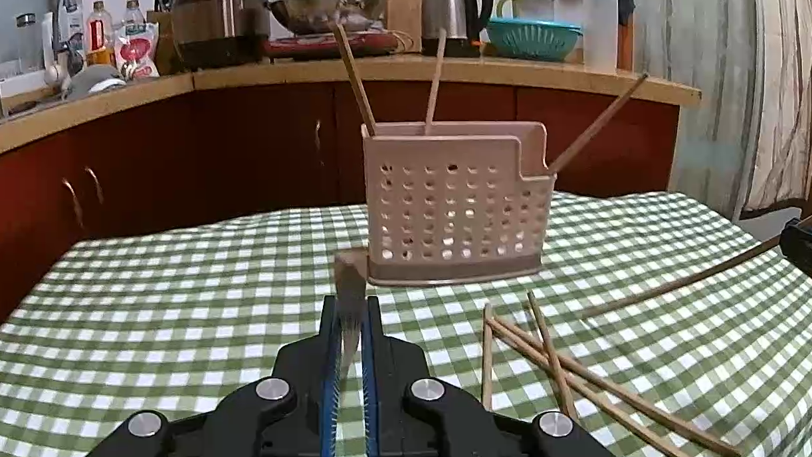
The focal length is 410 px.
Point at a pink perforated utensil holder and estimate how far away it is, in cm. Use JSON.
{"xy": [456, 201], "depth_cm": 35.7}
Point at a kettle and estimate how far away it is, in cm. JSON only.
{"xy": [452, 8], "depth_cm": 87.8}
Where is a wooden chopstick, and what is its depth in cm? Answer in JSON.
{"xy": [515, 342], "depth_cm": 29.5}
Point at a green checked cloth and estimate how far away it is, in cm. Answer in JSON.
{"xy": [169, 320], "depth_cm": 34.6}
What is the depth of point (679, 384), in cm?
22.0
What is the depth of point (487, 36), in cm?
110.5
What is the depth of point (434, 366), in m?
0.289
